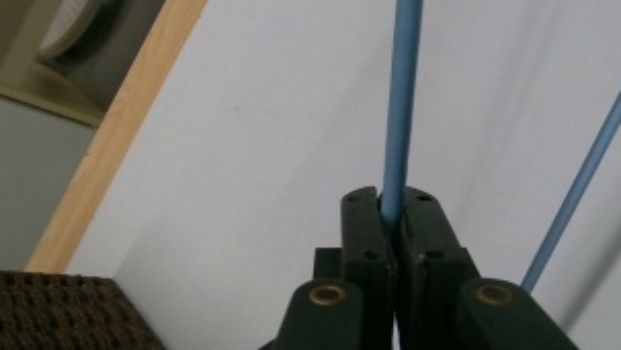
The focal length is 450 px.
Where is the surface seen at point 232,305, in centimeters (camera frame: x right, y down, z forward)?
(-5.1, 8.6, 29.2)

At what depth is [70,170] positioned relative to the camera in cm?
135.5

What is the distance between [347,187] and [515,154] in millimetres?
95

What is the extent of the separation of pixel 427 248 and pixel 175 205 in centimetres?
29.4

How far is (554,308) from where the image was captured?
18.7 centimetres

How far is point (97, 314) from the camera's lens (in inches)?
12.12

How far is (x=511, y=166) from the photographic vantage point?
212 millimetres

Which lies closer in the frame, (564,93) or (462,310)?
(462,310)

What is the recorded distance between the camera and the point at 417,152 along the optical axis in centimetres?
24.3

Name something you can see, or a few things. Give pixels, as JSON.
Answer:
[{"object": "wire", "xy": [404, 76]}]

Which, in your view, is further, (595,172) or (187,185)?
(187,185)

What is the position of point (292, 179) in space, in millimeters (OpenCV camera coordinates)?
(-11, 3, 288)

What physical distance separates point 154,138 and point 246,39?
11.4 cm

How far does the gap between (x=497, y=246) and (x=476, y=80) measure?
0.09m

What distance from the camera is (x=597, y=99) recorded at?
0.20 meters

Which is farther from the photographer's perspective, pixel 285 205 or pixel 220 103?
pixel 220 103

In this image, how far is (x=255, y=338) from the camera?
0.28m

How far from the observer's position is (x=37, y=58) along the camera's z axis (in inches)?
66.22
